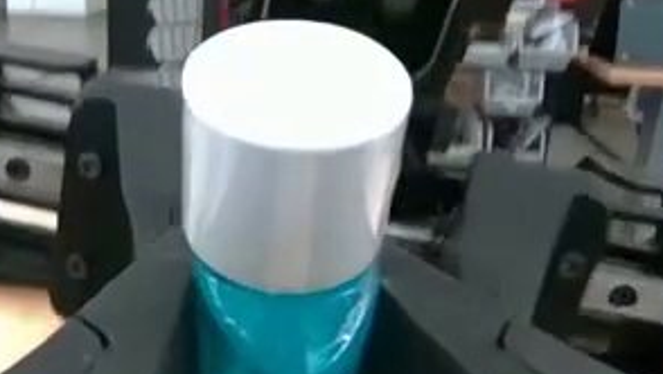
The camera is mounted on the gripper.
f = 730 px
Which has the larger distance to the camera, the spot at (542, 100) or the spot at (25, 174)? The spot at (542, 100).
Which has the larger distance to the camera, the spot at (585, 339) or the spot at (305, 339)? The spot at (585, 339).
I'm wondering how far the spot at (650, 287) is from the spot at (16, 66). Roughly is fine. 16 cm.
How far back from the lens is the spot at (449, 48)? Roughly is fine. 18 cm.
what is distance of the spot at (650, 287) to the camera
Roughly is fine. 18 cm.
